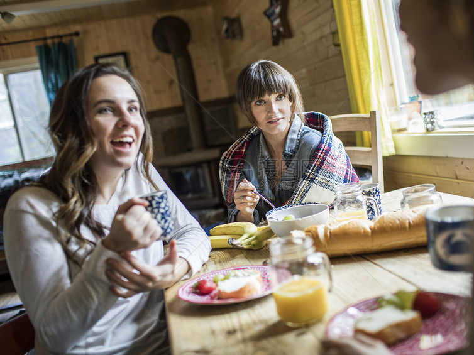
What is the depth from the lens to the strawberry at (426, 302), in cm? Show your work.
Edges: (416, 294), (435, 313)
Physical size parallel to the image plane ≈ 3.6 cm
Size in the image = √((435 - 416)² + (313 - 294)²) = 27 px
Focal length ≈ 430 px
Depth = focal length · physical size / size in the image = 430 · 3.6 / 27 = 57.3 cm
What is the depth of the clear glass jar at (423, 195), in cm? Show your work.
Edges: (400, 203), (441, 196)
Physical size parallel to the image plane ≈ 9.0 cm
Size in the image = √((441 - 400)² + (203 - 196)²) = 42 px
Depth = focal length · physical size / size in the image = 430 · 9.0 / 42 = 92.1 cm
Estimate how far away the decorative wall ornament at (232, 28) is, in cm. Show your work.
Edges: (232, 17), (232, 40)
Physical size parallel to the image plane ≈ 23.9 cm
Size in the image = 40 - 17 = 23 px
Depth = focal length · physical size / size in the image = 430 · 23.9 / 23 = 446.8 cm
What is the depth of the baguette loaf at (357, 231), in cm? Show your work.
Edges: (305, 234), (424, 219)
Physical size parallel to the image plane ≈ 24.0 cm
Size in the image = √((424 - 305)² + (234 - 219)²) = 120 px
Depth = focal length · physical size / size in the image = 430 · 24.0 / 120 = 86.0 cm
